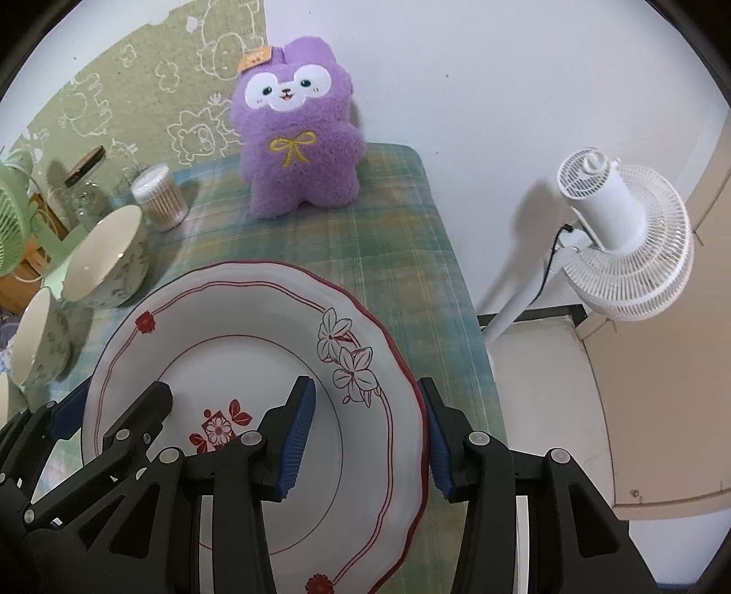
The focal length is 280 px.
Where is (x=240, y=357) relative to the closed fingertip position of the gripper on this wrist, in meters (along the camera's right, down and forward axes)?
(-0.063, -0.014, 0.003)

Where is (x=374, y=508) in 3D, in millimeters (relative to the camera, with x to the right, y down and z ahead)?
(4, 69, 83)

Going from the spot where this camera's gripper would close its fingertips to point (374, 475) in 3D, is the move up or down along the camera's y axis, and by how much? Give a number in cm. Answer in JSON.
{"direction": "down", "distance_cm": 2.3}

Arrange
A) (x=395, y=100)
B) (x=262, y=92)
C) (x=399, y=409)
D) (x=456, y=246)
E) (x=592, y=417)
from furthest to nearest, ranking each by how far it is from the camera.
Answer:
(x=592, y=417) > (x=456, y=246) > (x=395, y=100) > (x=262, y=92) > (x=399, y=409)

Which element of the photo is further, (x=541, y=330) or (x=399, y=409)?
(x=541, y=330)

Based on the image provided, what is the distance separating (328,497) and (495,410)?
5.40 inches

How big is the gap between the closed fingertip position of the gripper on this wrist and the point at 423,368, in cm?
8.1

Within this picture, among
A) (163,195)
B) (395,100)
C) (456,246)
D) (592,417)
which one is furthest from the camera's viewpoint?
(592,417)

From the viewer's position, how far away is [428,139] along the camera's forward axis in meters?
0.360

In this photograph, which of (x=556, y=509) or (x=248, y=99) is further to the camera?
(x=248, y=99)

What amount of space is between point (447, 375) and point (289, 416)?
138 mm

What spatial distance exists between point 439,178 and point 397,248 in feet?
0.857

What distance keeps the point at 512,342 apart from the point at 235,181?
3.400 feet

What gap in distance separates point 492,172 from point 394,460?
19.34 inches

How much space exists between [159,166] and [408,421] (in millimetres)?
374

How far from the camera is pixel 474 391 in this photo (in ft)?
0.617

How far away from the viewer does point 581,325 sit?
0.938m

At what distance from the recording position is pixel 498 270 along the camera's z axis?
0.679 meters

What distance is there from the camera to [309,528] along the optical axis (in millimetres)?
94

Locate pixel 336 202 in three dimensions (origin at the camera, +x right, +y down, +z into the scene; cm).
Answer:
(-2.7, -11.4, 27.2)

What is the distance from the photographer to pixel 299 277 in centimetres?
12.4

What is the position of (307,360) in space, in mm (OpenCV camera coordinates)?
(-25, 21, 125)

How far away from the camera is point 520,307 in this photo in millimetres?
513

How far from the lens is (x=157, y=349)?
0.123 metres

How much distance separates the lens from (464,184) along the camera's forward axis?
0.440m

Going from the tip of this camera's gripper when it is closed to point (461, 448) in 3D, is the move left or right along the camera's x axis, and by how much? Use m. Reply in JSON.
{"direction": "right", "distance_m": 0.028}

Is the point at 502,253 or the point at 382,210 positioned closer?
the point at 382,210
